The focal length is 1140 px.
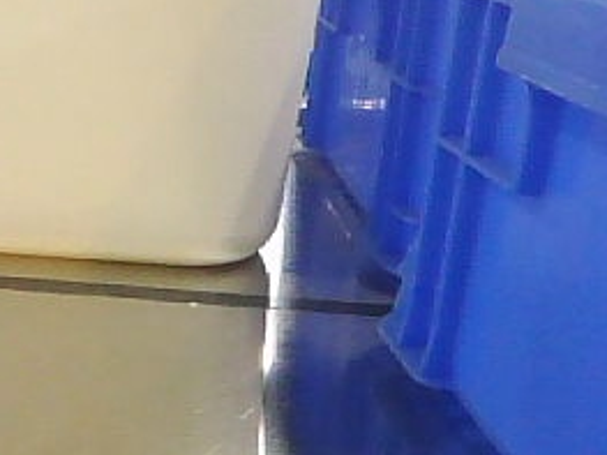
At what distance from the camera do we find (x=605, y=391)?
30.1cm

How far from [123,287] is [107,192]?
0.041 meters

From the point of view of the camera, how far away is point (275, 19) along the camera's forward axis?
1.538 ft

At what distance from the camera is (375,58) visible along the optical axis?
579 mm

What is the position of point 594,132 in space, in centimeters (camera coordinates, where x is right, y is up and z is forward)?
(7.5, 2.4, 30.9)

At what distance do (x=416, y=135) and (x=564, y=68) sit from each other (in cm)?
21.2

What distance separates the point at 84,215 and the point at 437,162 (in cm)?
16.0

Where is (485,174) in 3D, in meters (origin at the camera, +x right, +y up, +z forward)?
(0.056, 0.016, 0.365)

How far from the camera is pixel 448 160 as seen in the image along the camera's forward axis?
0.398 meters

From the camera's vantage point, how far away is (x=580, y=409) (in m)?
0.314

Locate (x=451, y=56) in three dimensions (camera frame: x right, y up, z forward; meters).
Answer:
(0.049, 0.057, 0.395)

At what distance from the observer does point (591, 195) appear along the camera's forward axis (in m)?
0.310

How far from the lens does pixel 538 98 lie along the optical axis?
0.333 metres

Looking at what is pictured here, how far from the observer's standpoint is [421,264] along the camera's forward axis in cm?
41.4

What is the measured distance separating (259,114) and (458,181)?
0.408 ft

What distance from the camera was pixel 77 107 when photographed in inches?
18.21
